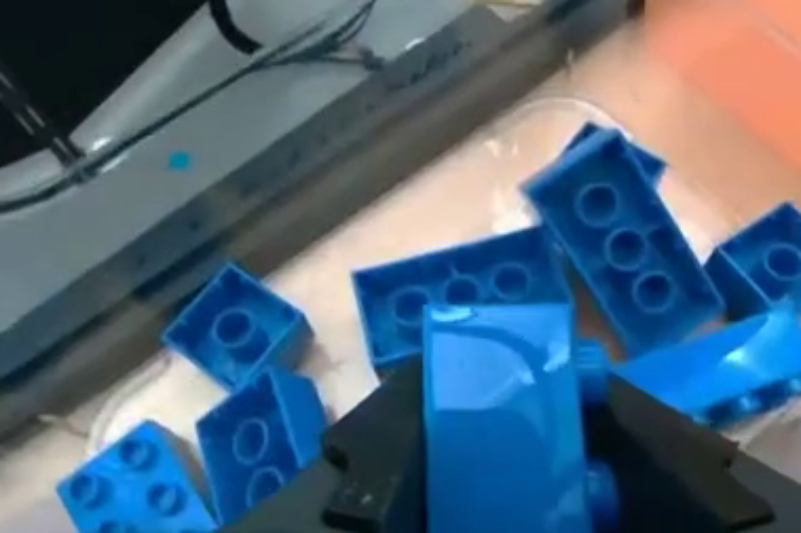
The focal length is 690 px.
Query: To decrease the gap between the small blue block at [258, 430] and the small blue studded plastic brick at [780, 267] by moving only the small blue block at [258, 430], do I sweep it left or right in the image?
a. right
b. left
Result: a. right
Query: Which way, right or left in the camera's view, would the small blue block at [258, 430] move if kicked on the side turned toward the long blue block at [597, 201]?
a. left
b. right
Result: a. left
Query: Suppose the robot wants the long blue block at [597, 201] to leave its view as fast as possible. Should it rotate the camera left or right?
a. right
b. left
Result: b. left
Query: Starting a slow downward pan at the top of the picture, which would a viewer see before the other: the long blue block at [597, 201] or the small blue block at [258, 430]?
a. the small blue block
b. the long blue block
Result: b. the long blue block
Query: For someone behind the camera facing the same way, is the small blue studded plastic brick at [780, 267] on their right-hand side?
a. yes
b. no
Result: a. yes
